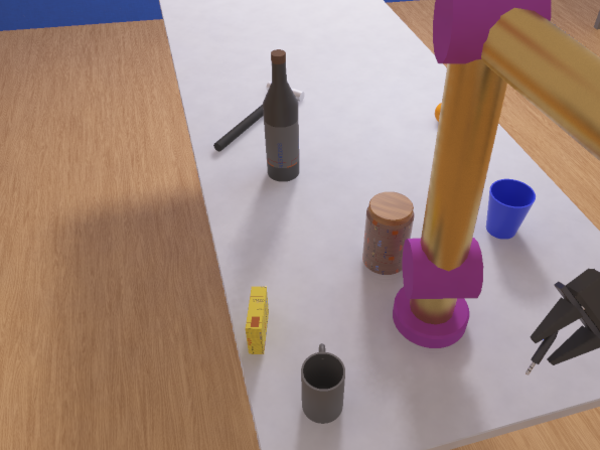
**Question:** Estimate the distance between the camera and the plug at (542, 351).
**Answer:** roughly 531 millimeters

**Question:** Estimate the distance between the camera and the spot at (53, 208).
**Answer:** roughly 2490 millimeters

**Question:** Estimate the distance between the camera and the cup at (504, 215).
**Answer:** roughly 1106 millimeters

